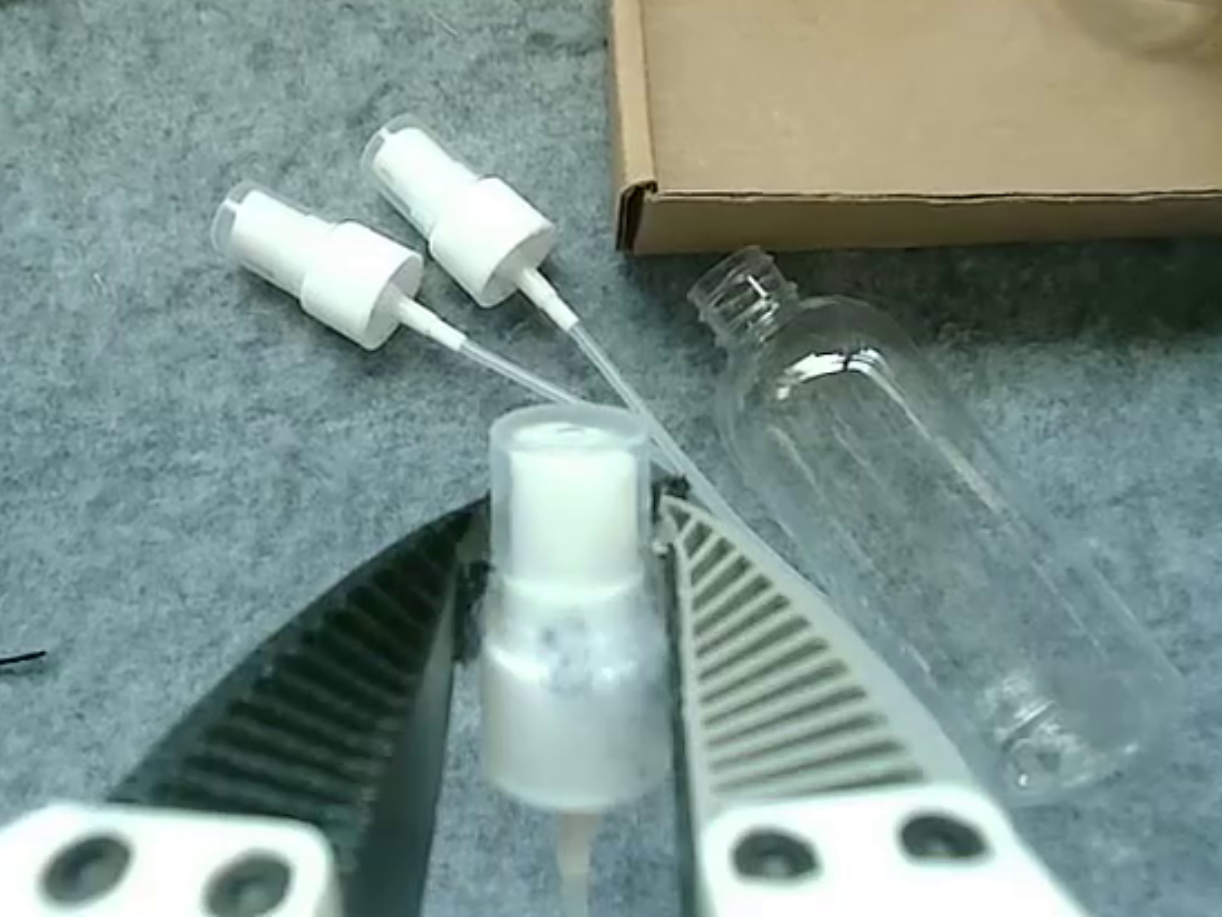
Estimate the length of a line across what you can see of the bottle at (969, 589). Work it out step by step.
Real span ~ 13.1 cm
Opposite edges: (704, 275), (1119, 766)
Span in the image = sqrt((1119 - 704)**2 + (766 - 275)**2) = 643 px
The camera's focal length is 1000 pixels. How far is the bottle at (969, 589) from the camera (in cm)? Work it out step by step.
Distance = focal length * real span / span in the image = 1000 * 13.1 / 643 = 20.4 cm
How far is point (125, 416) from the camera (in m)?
0.22
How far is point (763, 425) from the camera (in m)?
0.22
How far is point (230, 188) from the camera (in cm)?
23.0
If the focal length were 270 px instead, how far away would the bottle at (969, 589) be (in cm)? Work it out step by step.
Distance = focal length * real span / span in the image = 270 * 13.1 / 643 = 5.5 cm
